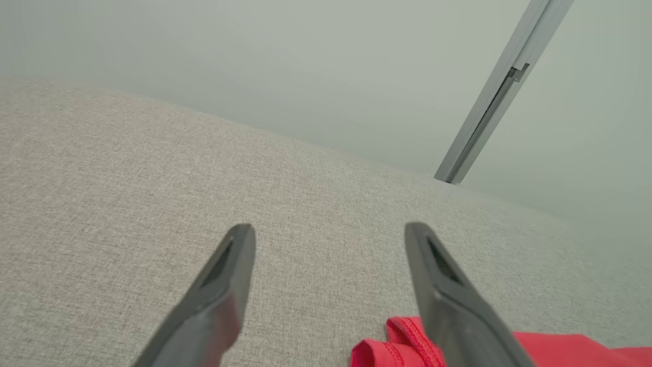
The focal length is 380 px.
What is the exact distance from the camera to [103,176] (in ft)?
0.907

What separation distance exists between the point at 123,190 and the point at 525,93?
675 mm

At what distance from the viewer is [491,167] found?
762mm

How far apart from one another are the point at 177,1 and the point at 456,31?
45.4cm

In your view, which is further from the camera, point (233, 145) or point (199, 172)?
point (233, 145)

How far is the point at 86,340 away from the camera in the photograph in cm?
17.5

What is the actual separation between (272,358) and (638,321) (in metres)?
0.329

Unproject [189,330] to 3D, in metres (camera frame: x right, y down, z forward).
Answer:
(-0.026, 0.028, 0.072)

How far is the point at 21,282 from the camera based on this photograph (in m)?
0.190

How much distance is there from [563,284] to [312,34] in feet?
1.657

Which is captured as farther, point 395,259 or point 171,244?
point 395,259

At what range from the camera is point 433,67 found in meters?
0.654

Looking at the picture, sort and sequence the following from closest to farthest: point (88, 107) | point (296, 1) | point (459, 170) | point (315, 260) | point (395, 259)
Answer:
point (315, 260) → point (395, 259) → point (88, 107) → point (296, 1) → point (459, 170)

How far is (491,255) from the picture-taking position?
33.2cm

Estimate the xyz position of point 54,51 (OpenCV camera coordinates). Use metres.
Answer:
(-0.456, -0.222, 0.636)

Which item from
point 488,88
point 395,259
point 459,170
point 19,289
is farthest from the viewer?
point 459,170

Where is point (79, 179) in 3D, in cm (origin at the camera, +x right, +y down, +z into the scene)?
(-17.1, -0.3, 26.7)

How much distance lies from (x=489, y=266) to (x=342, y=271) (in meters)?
0.138

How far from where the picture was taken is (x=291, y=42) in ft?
2.077

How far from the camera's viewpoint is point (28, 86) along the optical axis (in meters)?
0.369

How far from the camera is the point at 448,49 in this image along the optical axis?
63.7 cm

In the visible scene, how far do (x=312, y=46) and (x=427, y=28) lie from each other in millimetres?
192
